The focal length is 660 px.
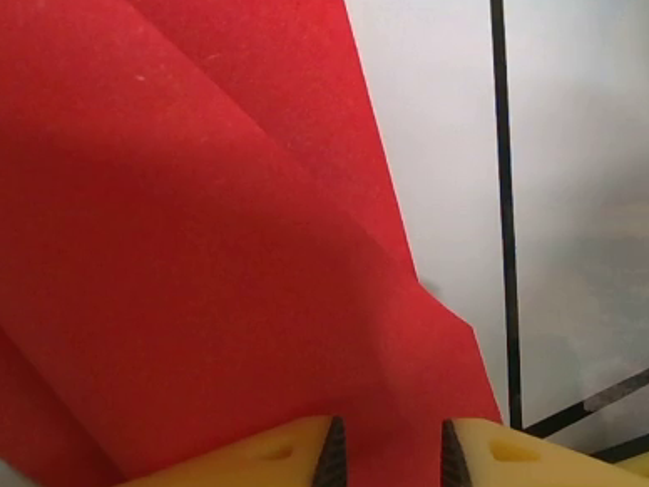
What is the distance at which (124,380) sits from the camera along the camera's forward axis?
0.258 ft

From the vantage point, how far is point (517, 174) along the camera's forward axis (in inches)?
5.03

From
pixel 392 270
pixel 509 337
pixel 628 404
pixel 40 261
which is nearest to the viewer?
pixel 40 261

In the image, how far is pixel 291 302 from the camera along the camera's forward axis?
8.9cm

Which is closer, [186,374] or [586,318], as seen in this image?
[186,374]

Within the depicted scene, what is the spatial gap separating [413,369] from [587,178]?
0.228 ft

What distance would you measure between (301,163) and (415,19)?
37 mm

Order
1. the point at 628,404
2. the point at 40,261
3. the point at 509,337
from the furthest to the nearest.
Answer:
the point at 628,404 > the point at 509,337 > the point at 40,261

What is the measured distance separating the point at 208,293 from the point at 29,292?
0.065ft

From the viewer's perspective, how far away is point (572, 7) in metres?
0.14

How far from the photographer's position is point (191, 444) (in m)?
0.08

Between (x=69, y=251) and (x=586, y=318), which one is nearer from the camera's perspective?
(x=69, y=251)

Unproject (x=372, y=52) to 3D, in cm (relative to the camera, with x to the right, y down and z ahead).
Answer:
(0.8, -3.1, 10.4)

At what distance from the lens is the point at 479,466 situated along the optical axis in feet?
0.24

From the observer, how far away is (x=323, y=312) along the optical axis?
0.300 ft

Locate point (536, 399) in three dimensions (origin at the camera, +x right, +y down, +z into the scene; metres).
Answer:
(0.043, 0.032, 0.134)

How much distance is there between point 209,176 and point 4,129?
0.074 ft

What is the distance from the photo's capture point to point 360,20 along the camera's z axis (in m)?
0.10

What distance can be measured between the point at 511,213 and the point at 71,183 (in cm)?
8.3

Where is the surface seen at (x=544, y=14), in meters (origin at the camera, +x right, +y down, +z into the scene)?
(0.046, -0.048, 0.131)

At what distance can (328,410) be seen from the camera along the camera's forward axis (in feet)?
0.31

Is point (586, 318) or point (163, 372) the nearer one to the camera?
point (163, 372)
